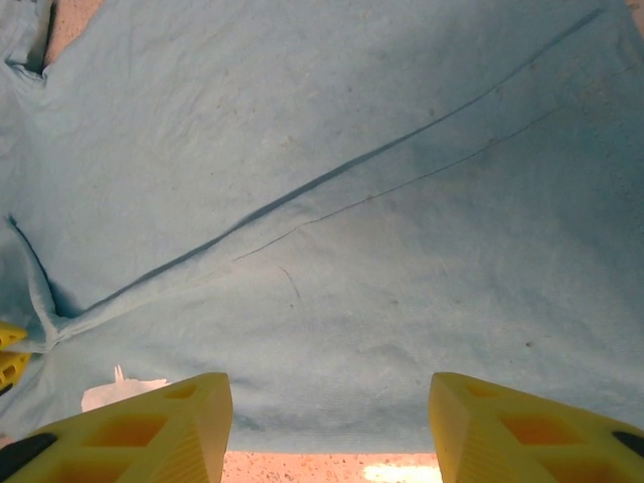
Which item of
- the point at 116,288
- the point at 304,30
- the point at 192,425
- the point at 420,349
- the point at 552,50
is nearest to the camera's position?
the point at 192,425

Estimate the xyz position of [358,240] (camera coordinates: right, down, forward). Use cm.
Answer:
(1.6, -0.2, 18.3)

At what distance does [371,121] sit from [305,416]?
150mm

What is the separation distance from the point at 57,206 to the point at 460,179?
37.8cm

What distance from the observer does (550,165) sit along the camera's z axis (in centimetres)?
13.7

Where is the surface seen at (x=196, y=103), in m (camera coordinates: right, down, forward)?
(-0.081, -0.091, 0.249)

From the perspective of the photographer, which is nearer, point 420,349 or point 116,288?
point 420,349

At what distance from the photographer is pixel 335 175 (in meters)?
0.190

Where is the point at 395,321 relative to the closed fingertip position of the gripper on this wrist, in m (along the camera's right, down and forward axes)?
(0.030, -0.001, 0.080)

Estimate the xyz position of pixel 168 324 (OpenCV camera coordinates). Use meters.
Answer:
(-0.107, 0.055, 0.271)

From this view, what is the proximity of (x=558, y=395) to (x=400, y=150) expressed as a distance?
0.365 ft

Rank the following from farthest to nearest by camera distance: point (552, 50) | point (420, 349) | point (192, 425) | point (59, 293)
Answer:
point (59, 293) > point (420, 349) > point (552, 50) > point (192, 425)

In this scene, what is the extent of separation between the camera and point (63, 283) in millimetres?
368

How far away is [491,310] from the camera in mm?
150

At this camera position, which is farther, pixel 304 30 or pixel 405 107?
pixel 304 30

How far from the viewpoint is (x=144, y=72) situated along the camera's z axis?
28.3 cm

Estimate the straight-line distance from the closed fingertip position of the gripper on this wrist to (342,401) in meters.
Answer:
0.106

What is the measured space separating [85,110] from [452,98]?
319 mm

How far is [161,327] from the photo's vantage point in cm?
27.6

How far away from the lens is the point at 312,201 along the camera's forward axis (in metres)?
0.198

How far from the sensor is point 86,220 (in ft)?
1.116

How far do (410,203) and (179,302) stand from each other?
17.3 centimetres

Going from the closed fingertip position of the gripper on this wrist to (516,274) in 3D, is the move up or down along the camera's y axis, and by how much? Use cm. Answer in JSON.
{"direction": "up", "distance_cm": 2.4}

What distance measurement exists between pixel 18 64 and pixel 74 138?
0.511ft

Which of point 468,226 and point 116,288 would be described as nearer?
point 468,226

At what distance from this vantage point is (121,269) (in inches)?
12.07

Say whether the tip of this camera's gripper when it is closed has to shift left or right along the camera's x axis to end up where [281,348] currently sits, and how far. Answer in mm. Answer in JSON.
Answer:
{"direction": "left", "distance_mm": 24}
